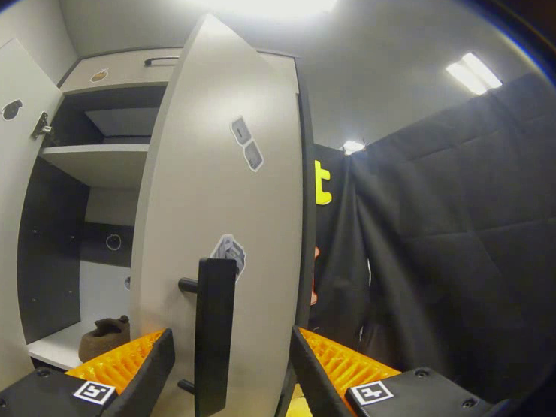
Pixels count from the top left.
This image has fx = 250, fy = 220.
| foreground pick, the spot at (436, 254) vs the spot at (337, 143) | the spot at (436, 254) |
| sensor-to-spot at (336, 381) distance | 3.0 inches |
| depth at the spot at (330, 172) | 51.9 inches |
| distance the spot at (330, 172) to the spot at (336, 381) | 51.4 inches |
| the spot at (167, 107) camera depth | 6.7 inches |
